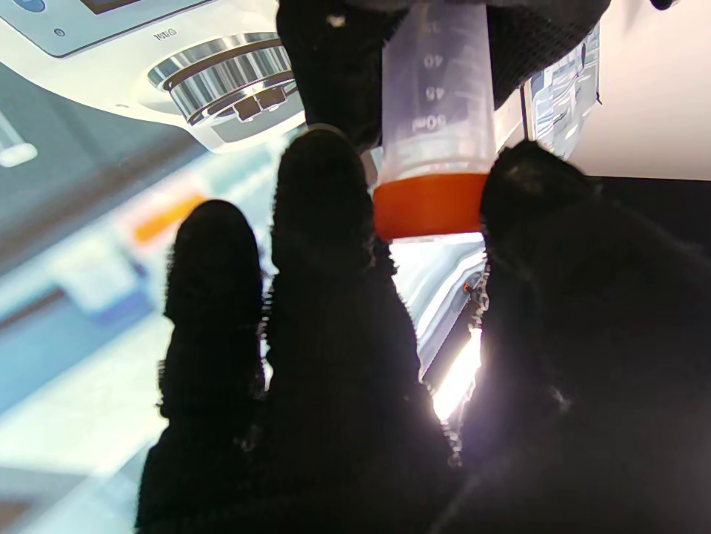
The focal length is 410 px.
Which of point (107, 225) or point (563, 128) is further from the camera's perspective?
point (563, 128)

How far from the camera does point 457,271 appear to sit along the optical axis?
1.534 m

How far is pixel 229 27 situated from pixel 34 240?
1.416 feet

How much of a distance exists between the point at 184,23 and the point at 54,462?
627mm

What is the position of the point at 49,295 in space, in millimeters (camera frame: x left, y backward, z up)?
(373, -529, -35)

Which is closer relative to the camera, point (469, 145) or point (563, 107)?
point (469, 145)

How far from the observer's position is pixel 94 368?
0.568m

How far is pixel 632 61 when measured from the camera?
8.981 ft

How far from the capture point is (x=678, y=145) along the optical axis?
290.8 cm

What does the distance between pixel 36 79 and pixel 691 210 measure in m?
3.999

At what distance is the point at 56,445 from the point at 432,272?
1.091 m

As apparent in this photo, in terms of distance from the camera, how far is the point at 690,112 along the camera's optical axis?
2727mm

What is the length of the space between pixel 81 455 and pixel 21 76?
0.472m

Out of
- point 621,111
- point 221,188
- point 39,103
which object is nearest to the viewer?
point 39,103

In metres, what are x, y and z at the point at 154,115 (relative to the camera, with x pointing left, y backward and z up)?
(0.281, -0.599, 0.214)

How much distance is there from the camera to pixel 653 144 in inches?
118.02

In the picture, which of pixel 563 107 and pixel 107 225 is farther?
pixel 563 107

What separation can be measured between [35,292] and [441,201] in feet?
1.895

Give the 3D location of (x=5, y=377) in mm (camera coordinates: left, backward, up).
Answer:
(406, -506, -129)

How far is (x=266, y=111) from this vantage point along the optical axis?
2.444ft

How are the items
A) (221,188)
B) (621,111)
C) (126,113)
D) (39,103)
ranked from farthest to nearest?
(621,111)
(221,188)
(126,113)
(39,103)

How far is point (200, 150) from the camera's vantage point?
65.2cm

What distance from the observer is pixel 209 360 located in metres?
0.102
